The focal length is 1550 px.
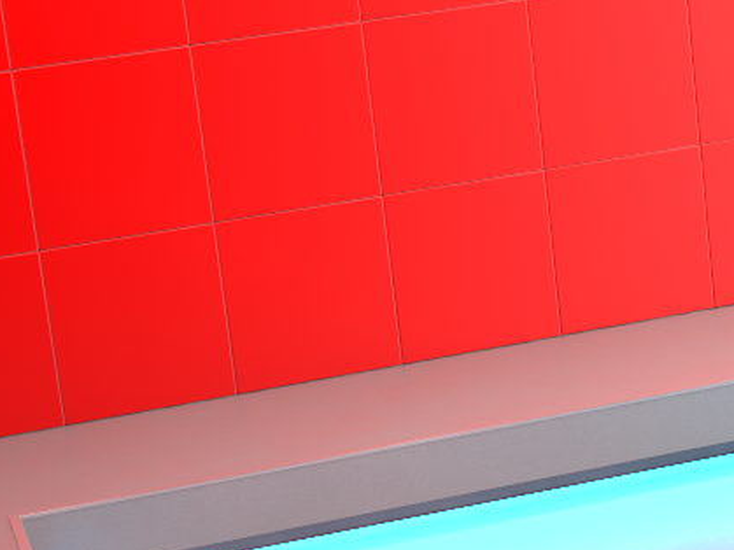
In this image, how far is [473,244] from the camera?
4606 mm

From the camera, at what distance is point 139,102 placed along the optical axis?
425 centimetres

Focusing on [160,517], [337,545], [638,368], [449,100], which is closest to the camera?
[160,517]

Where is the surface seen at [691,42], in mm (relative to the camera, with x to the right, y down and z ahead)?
(950, -688, 4744)

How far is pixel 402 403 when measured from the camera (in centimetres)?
413

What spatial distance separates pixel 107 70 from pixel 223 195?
48 centimetres

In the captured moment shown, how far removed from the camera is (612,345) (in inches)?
178

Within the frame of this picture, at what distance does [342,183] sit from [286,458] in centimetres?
101

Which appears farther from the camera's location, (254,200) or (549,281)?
(549,281)

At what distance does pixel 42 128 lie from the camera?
13.7 ft

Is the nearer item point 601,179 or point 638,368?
point 638,368

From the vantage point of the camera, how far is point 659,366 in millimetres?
4226

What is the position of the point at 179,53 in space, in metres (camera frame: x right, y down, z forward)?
(-0.52, -0.61, 4.27)

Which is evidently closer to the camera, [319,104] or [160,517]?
[160,517]

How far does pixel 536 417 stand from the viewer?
3846 millimetres

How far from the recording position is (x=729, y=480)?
13.2 feet

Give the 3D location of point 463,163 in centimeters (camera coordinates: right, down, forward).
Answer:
(27, -32, 457)

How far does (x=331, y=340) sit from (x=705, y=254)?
119 centimetres

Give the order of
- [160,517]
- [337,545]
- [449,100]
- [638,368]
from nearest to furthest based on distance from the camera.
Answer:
[160,517] < [337,545] < [638,368] < [449,100]

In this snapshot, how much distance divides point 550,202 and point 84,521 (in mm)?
1816

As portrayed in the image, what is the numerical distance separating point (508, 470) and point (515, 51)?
134 centimetres

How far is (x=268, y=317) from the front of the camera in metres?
4.44

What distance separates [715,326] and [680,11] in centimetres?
93
